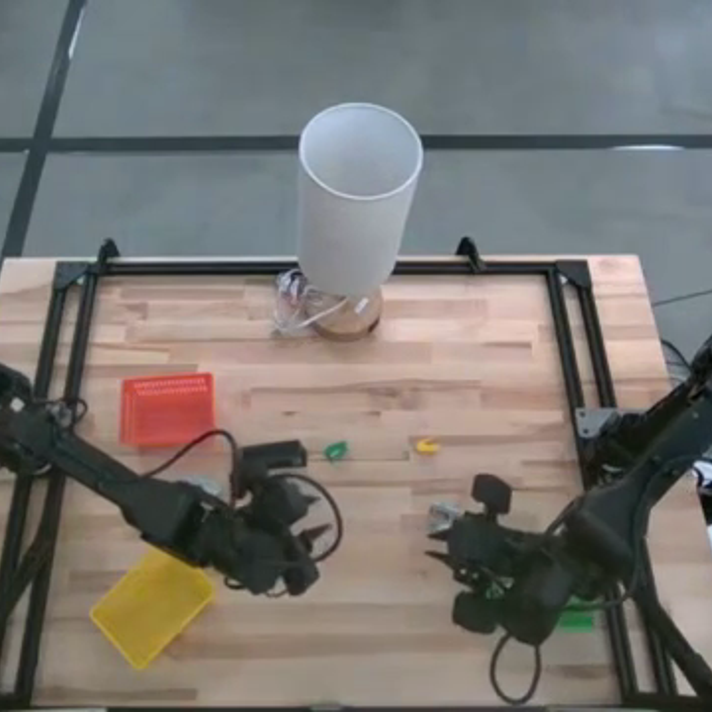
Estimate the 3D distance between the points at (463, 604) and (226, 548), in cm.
29.4
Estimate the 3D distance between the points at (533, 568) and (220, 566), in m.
0.34
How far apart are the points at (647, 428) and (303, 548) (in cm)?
48.8
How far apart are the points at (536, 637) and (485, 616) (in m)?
0.11
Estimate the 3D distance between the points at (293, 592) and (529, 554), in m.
0.28
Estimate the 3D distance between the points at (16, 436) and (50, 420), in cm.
3.6
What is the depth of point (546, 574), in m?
0.67
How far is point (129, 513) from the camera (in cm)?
69.1
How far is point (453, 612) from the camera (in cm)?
74.7
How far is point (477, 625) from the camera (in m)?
0.74
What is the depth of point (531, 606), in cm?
63.7
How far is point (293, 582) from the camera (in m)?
0.77
